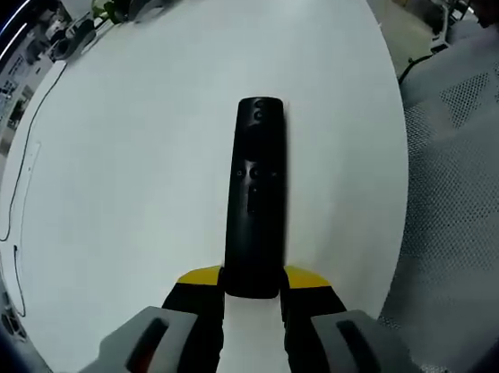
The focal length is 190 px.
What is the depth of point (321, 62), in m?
0.178
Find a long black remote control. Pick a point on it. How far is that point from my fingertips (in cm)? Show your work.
Where the fingertips would meet: pixel (251, 246), depth: about 12.4 cm
Long black remote control: pixel (252, 275), depth: about 10.3 cm
Ahead = object depth - fingertip depth = 10.3 - 12.4 = -2.1 cm
Right of the fingertips: about 0.1 cm
Down from the fingertips: about 1.1 cm
Total distance = sqrt(ahead^2 + right^2 + down^2) = sqrt((-2.1)^2 + 0.1^2 + 1.1^2) = 2.4 cm
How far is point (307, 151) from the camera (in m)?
0.147
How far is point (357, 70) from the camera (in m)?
0.174
